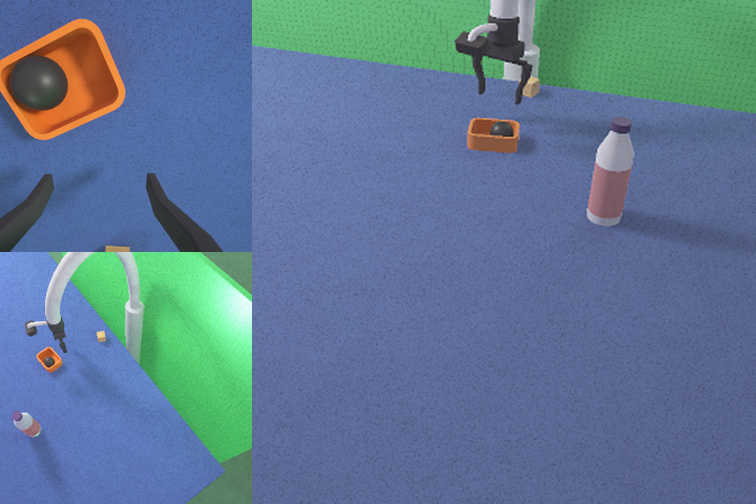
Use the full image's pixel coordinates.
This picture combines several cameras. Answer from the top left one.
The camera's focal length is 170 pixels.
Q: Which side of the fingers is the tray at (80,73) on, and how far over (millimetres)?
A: Relative to the jaws, the side-to-side position of the tray at (80,73) is 21 millimetres left.
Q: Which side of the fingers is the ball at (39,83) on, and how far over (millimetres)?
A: Relative to the jaws, the side-to-side position of the ball at (39,83) is 43 millimetres left.
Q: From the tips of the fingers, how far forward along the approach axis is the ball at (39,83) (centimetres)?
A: Looking down the gripper's axis, the fingertips are behind the ball at (39,83) by 0.9 centimetres.
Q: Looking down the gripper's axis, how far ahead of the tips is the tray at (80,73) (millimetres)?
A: Moving straight along its axis, the tool tip reaches the level of the tray at (80,73) after 53 millimetres.
